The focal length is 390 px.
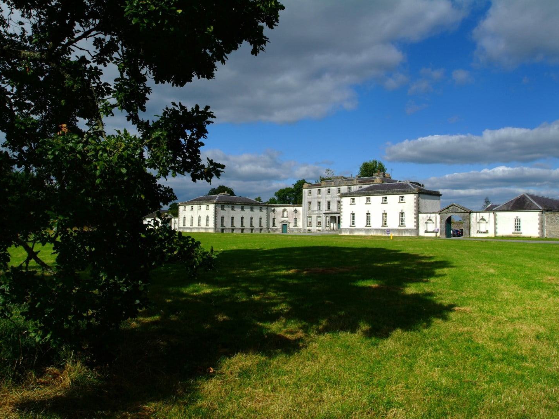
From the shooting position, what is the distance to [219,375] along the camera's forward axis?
5.41 metres

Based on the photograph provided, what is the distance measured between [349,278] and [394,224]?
46.7 meters

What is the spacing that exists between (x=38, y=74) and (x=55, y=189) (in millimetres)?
2725

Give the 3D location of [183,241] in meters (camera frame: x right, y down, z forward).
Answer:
(-1.27, 0.43, 5.15)

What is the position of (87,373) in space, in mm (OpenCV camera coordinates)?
(-2536, 2167, 5186)

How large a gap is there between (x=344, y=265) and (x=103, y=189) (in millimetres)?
13021

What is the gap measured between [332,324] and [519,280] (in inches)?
332

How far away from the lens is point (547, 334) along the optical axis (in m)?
7.16

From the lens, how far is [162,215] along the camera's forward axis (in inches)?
197

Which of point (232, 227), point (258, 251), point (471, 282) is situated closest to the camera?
point (471, 282)

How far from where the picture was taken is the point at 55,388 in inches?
192

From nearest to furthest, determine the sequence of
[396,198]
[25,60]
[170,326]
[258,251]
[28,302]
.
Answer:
[28,302] < [25,60] < [170,326] < [258,251] < [396,198]

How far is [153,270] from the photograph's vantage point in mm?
14764

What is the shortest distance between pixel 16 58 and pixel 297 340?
6.56m

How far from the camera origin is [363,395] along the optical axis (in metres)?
4.80

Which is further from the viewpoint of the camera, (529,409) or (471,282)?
(471,282)

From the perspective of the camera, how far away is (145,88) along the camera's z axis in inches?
229

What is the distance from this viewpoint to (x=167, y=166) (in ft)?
15.0

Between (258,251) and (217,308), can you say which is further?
(258,251)

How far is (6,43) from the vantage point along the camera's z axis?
810 cm

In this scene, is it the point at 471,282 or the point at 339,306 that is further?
the point at 471,282

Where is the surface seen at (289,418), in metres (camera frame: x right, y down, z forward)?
(0.11, 2.32, 4.28)

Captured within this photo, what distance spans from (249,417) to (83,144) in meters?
3.43
